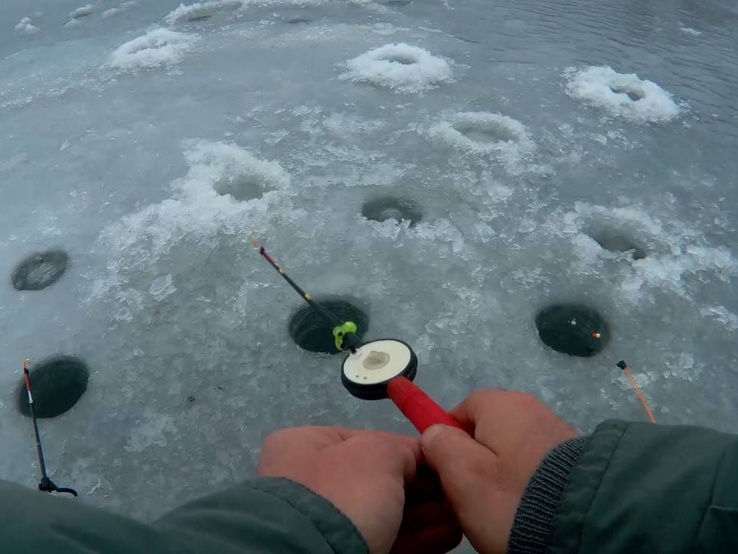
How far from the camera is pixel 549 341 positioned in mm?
2069

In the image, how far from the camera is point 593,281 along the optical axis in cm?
213

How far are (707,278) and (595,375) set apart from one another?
691 millimetres

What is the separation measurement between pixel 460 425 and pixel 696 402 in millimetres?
991

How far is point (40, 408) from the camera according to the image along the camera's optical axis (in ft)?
6.15

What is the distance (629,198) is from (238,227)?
1.69 m

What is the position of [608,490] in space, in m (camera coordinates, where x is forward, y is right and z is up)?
(0.84, 0.35, -0.31)

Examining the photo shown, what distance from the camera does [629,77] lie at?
329 centimetres

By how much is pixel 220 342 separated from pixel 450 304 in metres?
0.84

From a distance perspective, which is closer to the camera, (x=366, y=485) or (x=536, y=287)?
(x=366, y=485)

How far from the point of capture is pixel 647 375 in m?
1.85

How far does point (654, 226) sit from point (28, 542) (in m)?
2.40

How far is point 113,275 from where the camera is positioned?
2.19 meters

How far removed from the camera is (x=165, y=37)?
3.92 meters

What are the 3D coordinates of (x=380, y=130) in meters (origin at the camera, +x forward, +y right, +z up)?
(2.88, 0.06, 0.75)

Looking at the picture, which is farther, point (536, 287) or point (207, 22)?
point (207, 22)

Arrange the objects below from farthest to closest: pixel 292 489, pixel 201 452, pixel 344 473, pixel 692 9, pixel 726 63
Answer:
pixel 692 9 > pixel 726 63 > pixel 201 452 > pixel 344 473 > pixel 292 489

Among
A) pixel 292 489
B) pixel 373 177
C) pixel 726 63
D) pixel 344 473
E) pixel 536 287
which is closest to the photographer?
pixel 292 489

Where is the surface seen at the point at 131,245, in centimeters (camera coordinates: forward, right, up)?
(230, -98, 13)

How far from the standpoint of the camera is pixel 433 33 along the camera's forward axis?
3889 millimetres

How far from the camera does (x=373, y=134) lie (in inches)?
112

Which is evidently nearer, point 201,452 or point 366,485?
point 366,485

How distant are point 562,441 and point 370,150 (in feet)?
6.49
